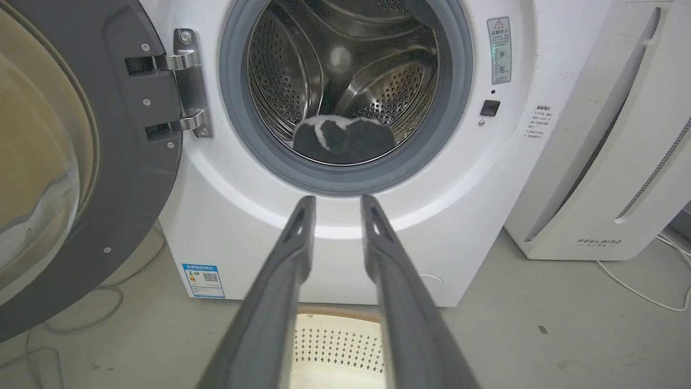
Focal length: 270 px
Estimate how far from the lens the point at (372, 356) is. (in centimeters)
Depth: 48.0 centimeters.
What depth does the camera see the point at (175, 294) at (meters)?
Looks like 0.611 meters.
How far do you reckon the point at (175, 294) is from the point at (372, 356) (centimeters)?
Somewhere around 46.9 centimeters.
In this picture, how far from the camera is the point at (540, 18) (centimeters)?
Looks like 29.6 centimeters.
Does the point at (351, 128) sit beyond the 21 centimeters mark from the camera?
Yes.
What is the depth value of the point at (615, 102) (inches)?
21.1 inches.
